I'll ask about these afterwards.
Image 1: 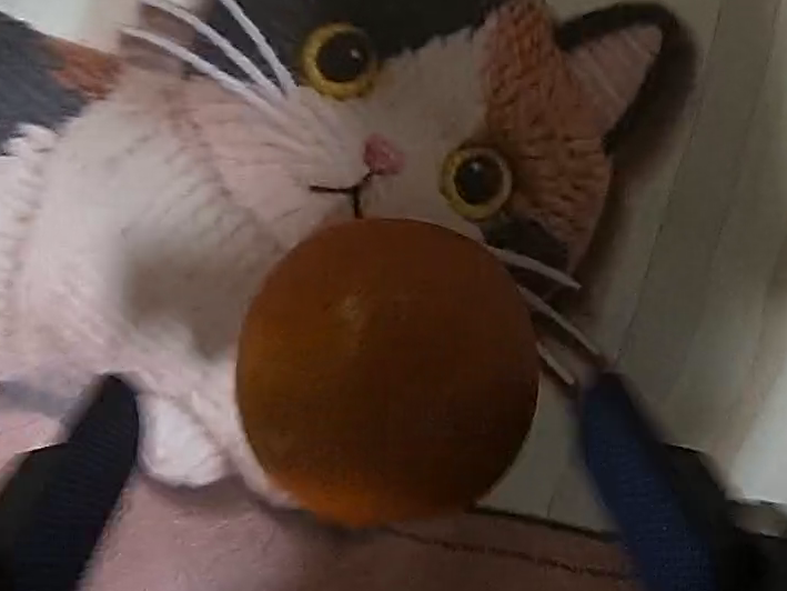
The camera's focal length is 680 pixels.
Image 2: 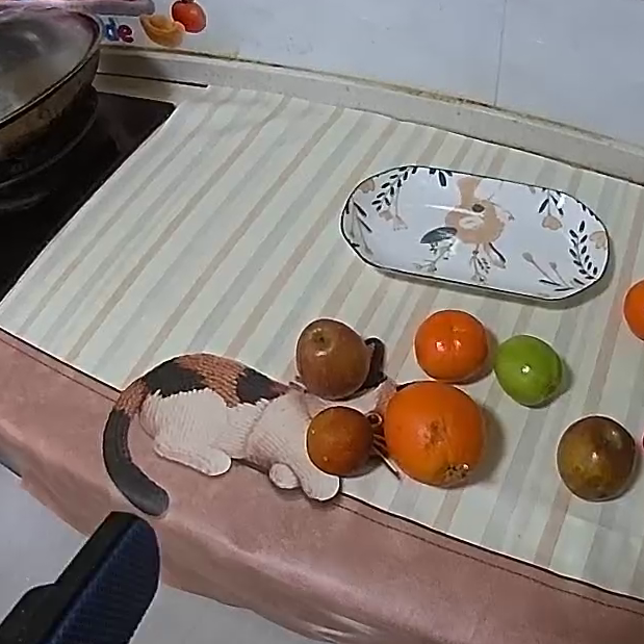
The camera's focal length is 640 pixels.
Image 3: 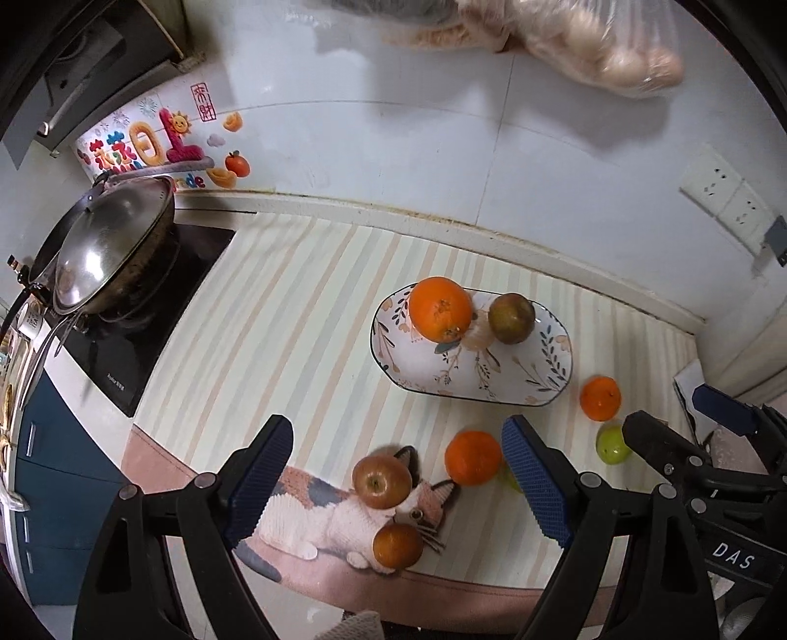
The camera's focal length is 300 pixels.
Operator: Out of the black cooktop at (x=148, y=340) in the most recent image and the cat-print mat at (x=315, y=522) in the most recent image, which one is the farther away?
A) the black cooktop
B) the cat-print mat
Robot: A) the black cooktop
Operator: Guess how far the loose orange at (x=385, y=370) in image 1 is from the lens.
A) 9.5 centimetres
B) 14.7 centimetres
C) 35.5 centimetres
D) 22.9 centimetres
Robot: A) 9.5 centimetres
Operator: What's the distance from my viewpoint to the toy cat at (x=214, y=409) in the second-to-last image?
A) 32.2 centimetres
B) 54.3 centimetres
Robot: B) 54.3 centimetres
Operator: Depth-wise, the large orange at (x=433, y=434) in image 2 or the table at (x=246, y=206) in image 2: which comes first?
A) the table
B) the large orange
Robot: B) the large orange
